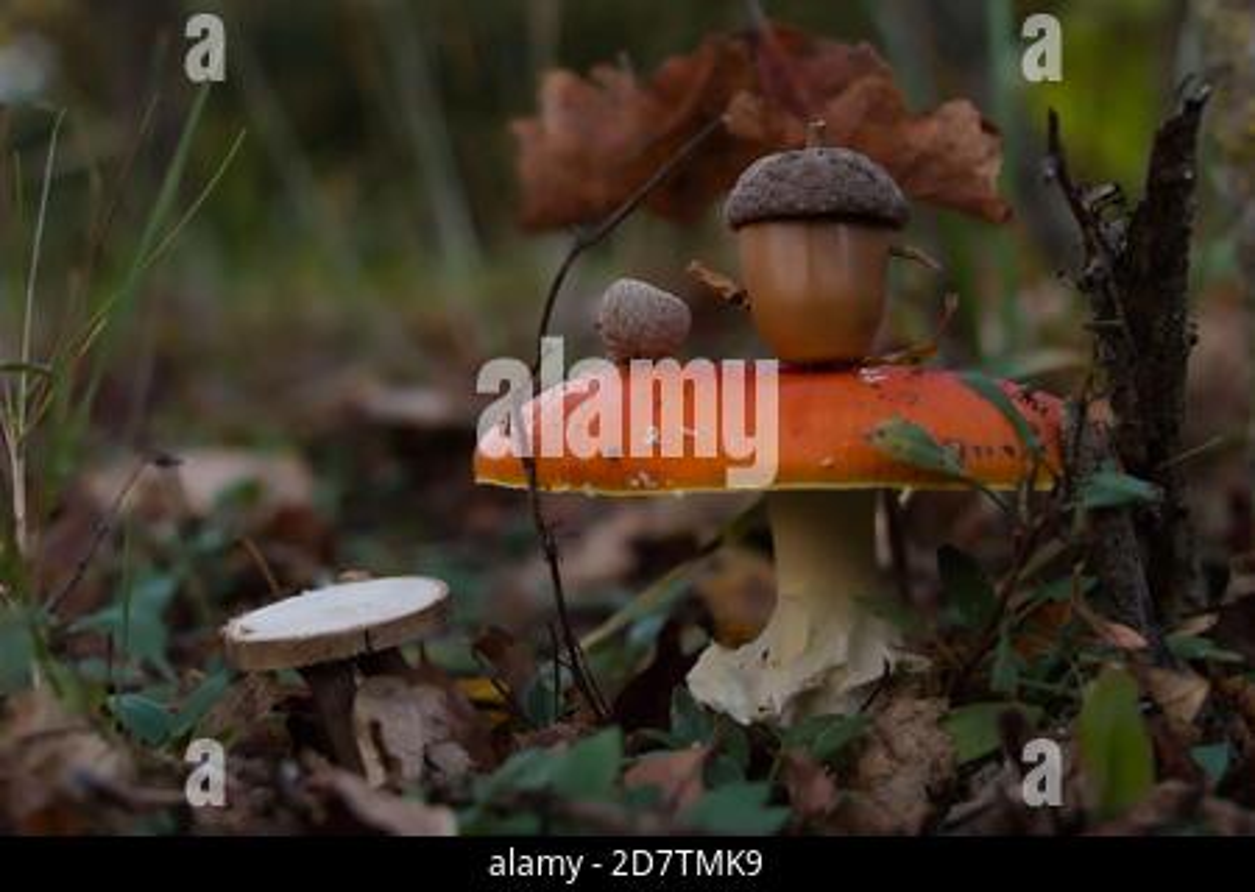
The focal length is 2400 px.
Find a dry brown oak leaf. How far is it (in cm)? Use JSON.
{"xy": [759, 121], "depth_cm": 40.3}
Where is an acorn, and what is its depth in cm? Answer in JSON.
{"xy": [815, 249], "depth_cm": 34.7}
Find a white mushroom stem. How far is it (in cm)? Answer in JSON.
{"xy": [810, 617], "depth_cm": 36.4}
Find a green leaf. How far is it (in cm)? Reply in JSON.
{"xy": [1114, 742], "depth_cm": 31.4}
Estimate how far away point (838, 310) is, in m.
0.347
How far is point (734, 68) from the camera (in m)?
0.428
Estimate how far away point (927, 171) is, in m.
0.398
